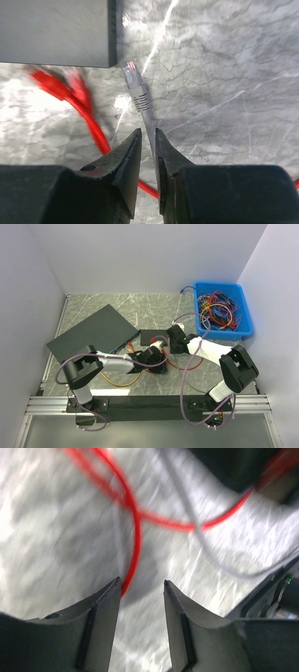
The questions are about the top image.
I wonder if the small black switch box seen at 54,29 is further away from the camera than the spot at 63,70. no
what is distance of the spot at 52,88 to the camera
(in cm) approximately 15.7 centimetres
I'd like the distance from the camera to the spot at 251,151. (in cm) approximately 17.8 centimetres
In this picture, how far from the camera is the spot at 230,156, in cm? approximately 18.1 centimetres
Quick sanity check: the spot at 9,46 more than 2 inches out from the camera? yes
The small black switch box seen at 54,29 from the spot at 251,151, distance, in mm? approximately 194 millimetres
